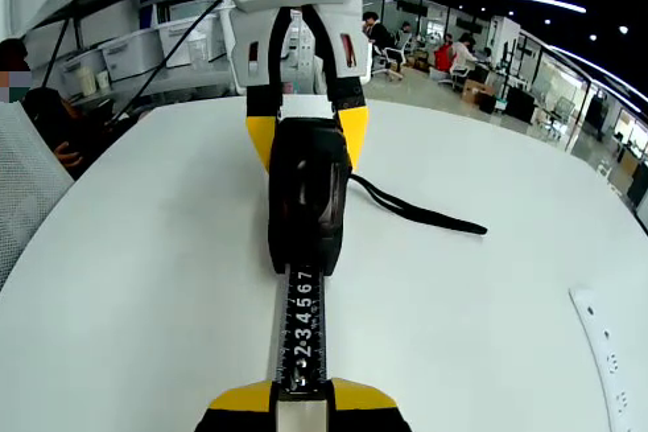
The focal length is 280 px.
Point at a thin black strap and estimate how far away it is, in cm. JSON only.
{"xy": [393, 204], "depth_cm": 24.1}
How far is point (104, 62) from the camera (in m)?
0.906
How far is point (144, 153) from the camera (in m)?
0.313
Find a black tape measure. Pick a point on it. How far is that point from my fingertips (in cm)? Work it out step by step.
Where the fingertips would meet: pixel (314, 376), depth ~ 12.5 cm
Black tape measure: pixel (302, 362), depth ~ 12.3 cm
Ahead = object depth - fingertip depth = 12.3 - 12.5 = -0.2 cm
Right of the fingertips ~ -0.6 cm
Down from the fingertips ~ -0.9 cm
Total distance = sqrt(ahead**2 + right**2 + down**2) = sqrt((-0.2)**2 + (-0.6)**2 + (-0.9)**2) = 1.1 cm
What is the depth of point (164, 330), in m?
0.152
